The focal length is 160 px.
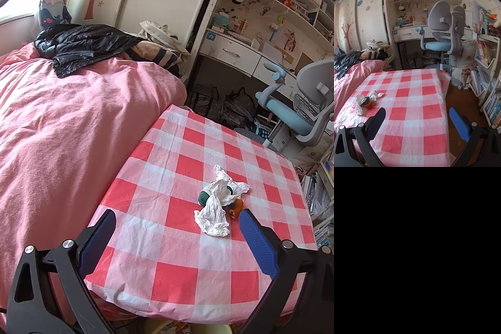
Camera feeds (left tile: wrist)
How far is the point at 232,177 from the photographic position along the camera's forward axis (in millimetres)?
331

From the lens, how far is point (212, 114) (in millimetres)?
1385

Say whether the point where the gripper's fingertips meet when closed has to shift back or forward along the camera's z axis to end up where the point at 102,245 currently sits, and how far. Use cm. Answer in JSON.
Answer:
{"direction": "back", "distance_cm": 4.5}

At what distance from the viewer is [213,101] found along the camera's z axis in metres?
1.33

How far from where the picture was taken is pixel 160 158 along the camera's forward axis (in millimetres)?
310

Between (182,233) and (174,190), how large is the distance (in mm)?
76

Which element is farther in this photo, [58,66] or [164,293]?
[58,66]

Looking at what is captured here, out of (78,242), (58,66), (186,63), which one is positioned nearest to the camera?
(78,242)

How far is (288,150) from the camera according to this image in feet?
2.94

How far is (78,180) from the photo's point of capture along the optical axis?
202 mm

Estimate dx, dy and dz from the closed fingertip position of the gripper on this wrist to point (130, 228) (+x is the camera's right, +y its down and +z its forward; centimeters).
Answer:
(-5.8, 4.9, 7.0)

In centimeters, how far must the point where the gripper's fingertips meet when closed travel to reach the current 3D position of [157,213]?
10.7

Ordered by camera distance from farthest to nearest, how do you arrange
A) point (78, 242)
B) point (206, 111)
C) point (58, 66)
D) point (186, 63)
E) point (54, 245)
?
1. point (206, 111)
2. point (186, 63)
3. point (58, 66)
4. point (54, 245)
5. point (78, 242)

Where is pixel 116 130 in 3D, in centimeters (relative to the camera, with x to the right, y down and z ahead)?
(-9.8, -6.9, 28.8)

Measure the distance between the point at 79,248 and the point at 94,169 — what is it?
0.18m

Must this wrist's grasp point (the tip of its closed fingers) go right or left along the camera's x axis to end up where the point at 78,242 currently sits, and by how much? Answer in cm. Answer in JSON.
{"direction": "left", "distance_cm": 5.7}

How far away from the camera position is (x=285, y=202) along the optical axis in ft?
1.04

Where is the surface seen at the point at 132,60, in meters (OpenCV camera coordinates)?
(-0.147, -0.432, 0.529)

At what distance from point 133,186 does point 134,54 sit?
57.1cm

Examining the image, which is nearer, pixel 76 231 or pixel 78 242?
pixel 78 242

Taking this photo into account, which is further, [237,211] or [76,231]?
[237,211]

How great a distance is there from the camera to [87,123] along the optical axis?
252 millimetres

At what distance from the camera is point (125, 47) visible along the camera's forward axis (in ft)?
1.58

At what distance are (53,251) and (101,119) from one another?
25.7 cm

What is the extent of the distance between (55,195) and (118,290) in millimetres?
142

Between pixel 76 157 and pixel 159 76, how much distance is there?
444 mm

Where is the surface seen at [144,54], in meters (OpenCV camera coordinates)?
(-0.101, -0.472, 0.542)
